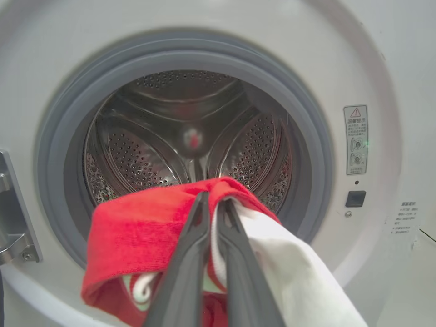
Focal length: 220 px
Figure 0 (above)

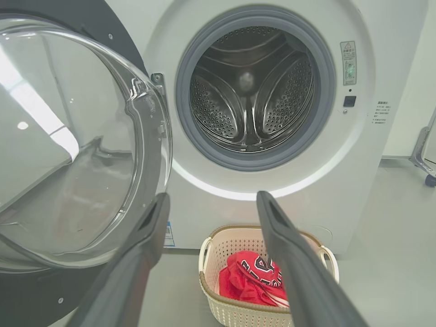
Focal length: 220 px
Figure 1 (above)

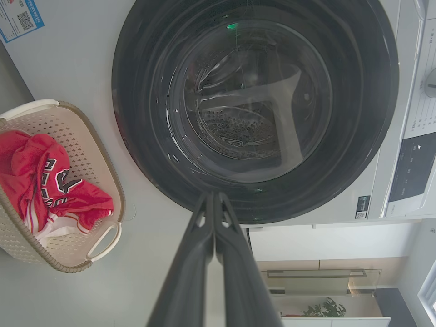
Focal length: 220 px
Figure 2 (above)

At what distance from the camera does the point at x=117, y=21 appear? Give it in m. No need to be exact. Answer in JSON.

{"value_m": 0.34}

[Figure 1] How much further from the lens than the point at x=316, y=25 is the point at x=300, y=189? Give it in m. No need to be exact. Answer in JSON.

{"value_m": 0.13}

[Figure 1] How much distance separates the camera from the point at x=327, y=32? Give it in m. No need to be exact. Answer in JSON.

{"value_m": 0.40}

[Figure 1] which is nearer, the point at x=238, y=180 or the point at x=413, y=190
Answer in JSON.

{"value": "point at x=238, y=180"}

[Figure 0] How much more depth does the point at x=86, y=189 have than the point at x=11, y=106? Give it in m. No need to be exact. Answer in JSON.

{"value_m": 0.07}

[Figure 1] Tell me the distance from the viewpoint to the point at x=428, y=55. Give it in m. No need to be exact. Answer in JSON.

{"value_m": 0.89}

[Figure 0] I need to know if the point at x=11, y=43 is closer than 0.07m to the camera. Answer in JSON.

{"value": false}

